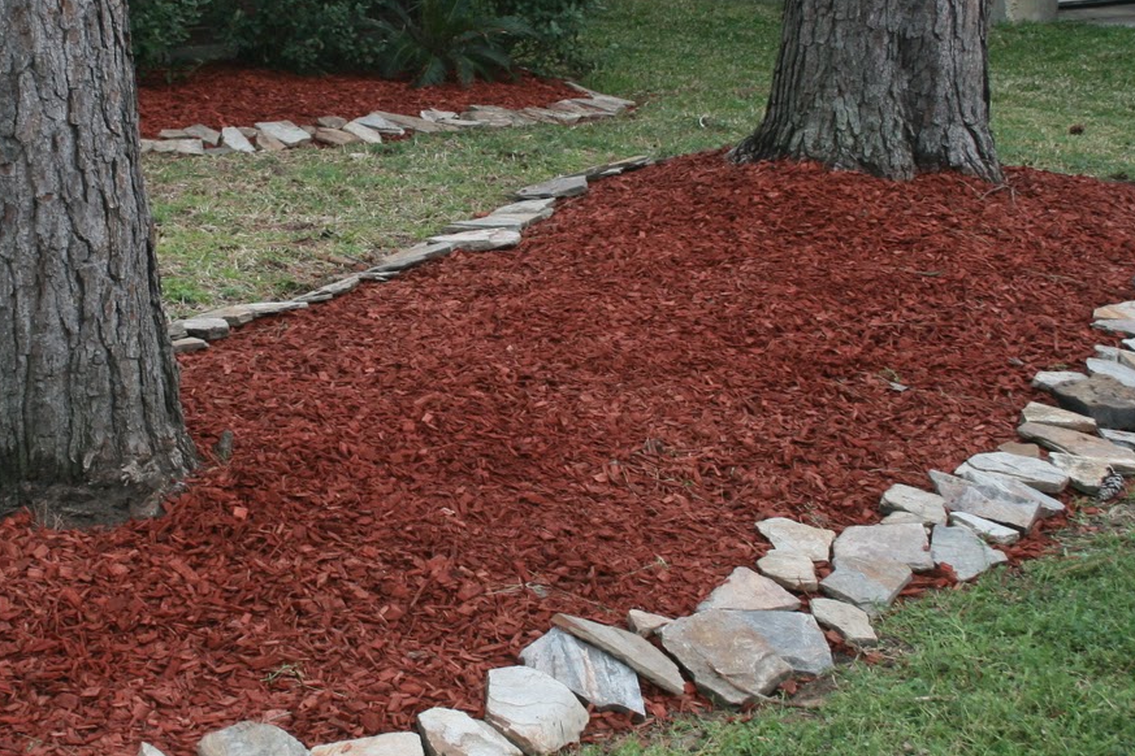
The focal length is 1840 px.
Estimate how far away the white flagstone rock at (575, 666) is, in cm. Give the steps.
Endpoints: (529, 644), (644, 716)
Actual span ≈ 24.9 cm
Apparent span = sqrt((644 - 529)^2 + (716 - 644)^2) = 136 px
Depth = focal length * actual span / apparent span = 1840 * 24.9 / 136 = 336.9 cm
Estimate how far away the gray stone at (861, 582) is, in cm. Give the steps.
Endpoints: (821, 580), (910, 580)
Actual span ≈ 18.2 cm
Apparent span = 910 - 821 = 89 px
Depth = focal length * actual span / apparent span = 1840 * 18.2 / 89 = 376.3 cm
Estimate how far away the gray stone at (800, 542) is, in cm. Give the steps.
Endpoints: (755, 526), (831, 547)
Actual span ≈ 16.8 cm
Apparent span = sqrt((831 - 755)^2 + (547 - 526)^2) = 79 px
Depth = focal length * actual span / apparent span = 1840 * 16.8 / 79 = 391.3 cm
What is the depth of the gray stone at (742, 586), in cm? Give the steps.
Endpoints: (697, 606), (801, 605)
Actual span ≈ 20.7 cm
Apparent span = sqrt((801 - 697)^2 + (606 - 605)^2) = 104 px
Depth = focal length * actual span / apparent span = 1840 * 20.7 / 104 = 366.2 cm
